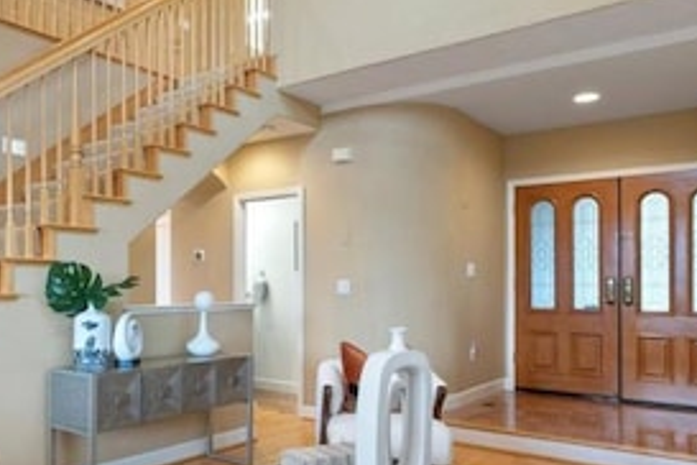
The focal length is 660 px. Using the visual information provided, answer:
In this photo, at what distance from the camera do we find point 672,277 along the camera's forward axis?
6.21m

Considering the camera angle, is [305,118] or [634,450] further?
[305,118]

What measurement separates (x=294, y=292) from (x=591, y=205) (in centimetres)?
287

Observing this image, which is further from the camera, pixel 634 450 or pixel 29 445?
pixel 634 450

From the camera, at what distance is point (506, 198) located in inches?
277

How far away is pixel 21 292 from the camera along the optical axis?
3.22 meters

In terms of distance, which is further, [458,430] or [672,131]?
[672,131]

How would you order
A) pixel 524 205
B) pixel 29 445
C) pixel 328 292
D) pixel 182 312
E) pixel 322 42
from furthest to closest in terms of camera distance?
1. pixel 524 205
2. pixel 328 292
3. pixel 322 42
4. pixel 182 312
5. pixel 29 445

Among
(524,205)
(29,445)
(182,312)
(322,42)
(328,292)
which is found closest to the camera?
(29,445)

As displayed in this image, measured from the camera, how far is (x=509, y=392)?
676 centimetres

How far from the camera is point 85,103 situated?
460 cm

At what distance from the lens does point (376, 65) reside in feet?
15.7

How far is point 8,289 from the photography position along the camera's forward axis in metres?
3.17

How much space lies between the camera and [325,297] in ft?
19.4

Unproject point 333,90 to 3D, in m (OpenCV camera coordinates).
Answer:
(-0.18, -1.11, 5.42)

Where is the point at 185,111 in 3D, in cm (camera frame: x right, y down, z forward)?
(-118, -84, 459)

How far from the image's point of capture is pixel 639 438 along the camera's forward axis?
4.88m

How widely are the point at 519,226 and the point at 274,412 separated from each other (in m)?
3.10

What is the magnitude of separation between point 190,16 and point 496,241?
3.65 meters

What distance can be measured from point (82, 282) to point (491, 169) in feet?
14.8

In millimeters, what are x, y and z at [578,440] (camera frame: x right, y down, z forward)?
(1519, 1446, 4716)

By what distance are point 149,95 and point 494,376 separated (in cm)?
419

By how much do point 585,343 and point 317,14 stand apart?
3.88 m
